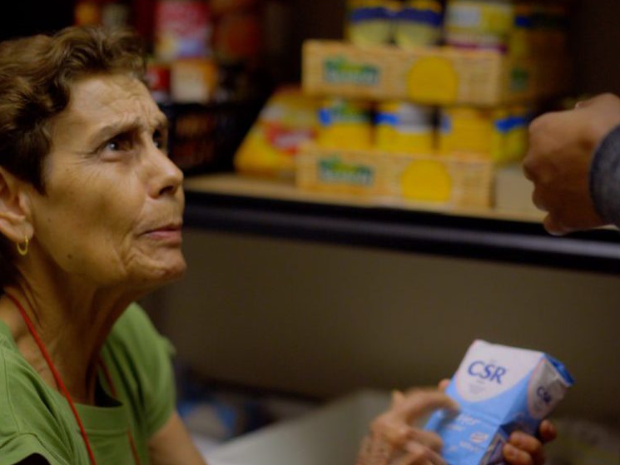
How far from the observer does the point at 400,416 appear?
1.14 meters

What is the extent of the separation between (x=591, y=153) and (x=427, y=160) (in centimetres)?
93

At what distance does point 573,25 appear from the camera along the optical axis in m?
1.88

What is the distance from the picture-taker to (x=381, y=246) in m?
1.65

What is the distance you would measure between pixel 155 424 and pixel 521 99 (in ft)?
2.54

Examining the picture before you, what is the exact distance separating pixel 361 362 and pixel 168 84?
731mm

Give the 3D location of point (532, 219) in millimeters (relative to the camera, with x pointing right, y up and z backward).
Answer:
(325, 19, -1564)

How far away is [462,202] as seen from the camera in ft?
5.44

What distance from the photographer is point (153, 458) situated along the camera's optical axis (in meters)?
1.48

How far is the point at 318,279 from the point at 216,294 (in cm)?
26

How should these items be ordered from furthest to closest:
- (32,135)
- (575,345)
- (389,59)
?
(575,345) → (389,59) → (32,135)

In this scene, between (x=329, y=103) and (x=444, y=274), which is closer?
(x=329, y=103)

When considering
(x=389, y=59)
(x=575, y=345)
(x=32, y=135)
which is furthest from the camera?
(x=575, y=345)

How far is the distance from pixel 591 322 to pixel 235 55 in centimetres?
83

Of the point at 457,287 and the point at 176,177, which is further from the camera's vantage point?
the point at 457,287

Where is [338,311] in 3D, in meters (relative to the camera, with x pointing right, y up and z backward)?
(0.06, -0.17, -2.28)

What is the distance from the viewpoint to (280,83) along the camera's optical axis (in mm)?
2114

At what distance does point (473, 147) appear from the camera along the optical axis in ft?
5.45

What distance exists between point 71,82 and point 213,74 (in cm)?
73

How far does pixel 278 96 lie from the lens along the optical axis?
196 cm

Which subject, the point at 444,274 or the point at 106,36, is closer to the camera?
the point at 106,36

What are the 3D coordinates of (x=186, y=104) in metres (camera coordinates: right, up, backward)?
(-0.22, 0.22, -1.88)

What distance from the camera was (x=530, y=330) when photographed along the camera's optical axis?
2.02 metres
